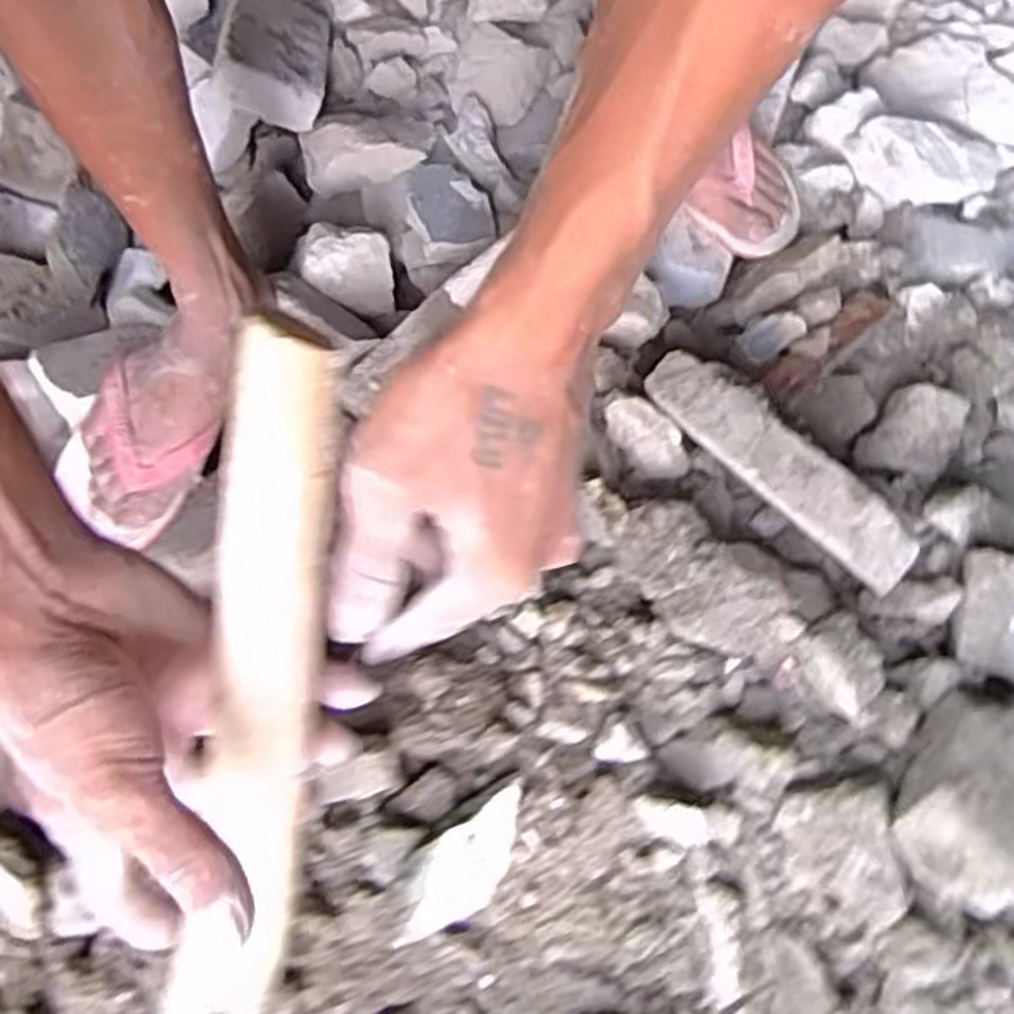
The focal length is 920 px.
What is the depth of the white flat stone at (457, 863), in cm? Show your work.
Opposite edges: (519, 780), (396, 946)
Real size ≈ 12.8 cm
Apparent size = √((519 − 396)² + (946 − 780)²) = 207 px
Distance = focal length × real size ÷ apparent size = 920 × 12.8 ÷ 207 = 56.9 cm
